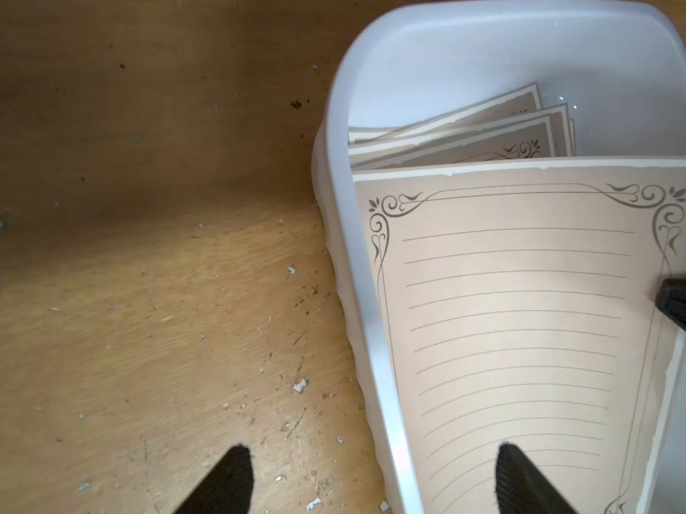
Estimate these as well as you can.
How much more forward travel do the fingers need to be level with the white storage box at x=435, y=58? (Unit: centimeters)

11.5

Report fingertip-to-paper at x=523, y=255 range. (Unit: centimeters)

14.5

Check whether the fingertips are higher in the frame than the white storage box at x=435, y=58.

no

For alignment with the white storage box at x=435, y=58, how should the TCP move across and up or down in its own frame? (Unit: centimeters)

right: 3.0 / up: 8.6

